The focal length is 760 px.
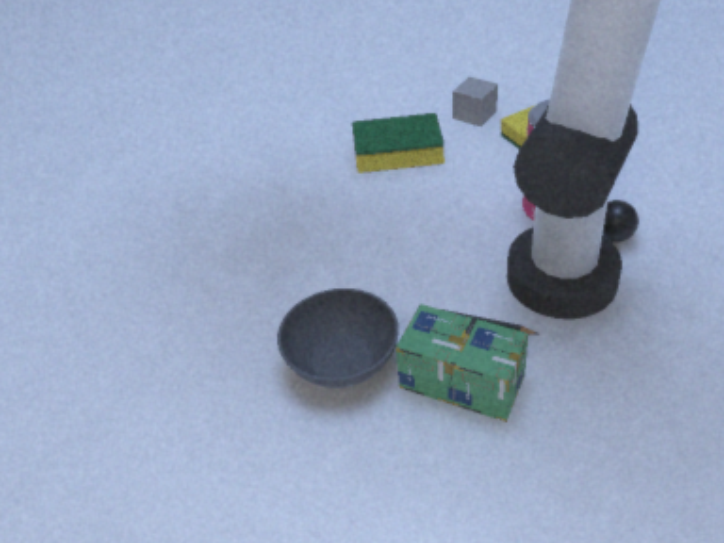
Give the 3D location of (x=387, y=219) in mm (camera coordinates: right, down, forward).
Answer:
(28, -57, 829)

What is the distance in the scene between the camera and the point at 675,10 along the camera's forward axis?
1.130 metres

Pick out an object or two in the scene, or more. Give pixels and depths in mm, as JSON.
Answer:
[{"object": "box", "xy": [462, 361], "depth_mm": 608}, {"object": "bowl", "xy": [338, 336], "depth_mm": 707}, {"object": "ball", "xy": [621, 221], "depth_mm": 741}, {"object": "sponge", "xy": [398, 142], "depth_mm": 879}]

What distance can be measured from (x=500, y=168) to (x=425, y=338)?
1.061 feet

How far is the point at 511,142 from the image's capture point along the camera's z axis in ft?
2.979

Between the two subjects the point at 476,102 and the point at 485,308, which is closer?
the point at 485,308

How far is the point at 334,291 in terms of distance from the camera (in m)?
0.701

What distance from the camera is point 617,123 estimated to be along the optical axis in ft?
1.902

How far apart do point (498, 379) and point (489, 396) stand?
0.026 meters

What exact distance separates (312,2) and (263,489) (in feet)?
2.932

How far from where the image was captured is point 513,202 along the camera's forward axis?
831mm

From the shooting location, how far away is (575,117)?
0.576 metres

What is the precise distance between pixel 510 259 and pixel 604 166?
0.541 feet

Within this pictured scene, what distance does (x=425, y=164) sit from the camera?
89.0cm

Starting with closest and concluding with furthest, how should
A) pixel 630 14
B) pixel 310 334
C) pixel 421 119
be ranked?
pixel 630 14
pixel 310 334
pixel 421 119

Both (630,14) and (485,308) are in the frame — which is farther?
(485,308)

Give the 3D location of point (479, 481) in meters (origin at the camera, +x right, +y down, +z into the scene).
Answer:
(0.091, 0.161, 0.592)

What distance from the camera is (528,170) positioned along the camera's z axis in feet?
2.017
